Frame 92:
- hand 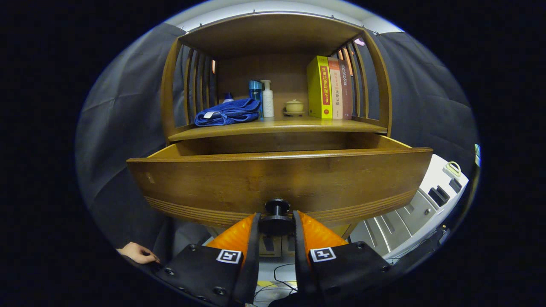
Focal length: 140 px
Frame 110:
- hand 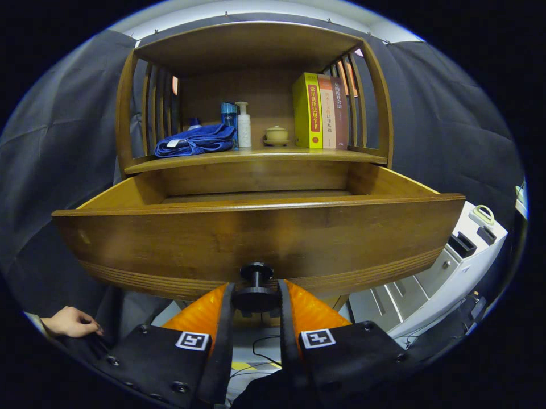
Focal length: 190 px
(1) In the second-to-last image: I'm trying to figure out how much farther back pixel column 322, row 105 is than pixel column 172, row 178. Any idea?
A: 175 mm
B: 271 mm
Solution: B: 271 mm
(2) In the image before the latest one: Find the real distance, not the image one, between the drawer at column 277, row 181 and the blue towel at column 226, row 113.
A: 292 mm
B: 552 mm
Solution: A: 292 mm
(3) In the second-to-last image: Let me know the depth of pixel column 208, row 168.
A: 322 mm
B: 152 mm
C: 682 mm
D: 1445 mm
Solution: B: 152 mm
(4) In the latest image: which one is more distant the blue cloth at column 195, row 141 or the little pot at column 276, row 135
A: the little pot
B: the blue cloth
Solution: A: the little pot
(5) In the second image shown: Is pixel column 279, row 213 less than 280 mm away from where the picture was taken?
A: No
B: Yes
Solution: B: Yes
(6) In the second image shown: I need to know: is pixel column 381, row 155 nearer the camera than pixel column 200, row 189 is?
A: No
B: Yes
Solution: B: Yes
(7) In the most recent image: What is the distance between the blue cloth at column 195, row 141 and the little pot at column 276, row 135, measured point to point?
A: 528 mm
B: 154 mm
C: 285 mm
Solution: C: 285 mm
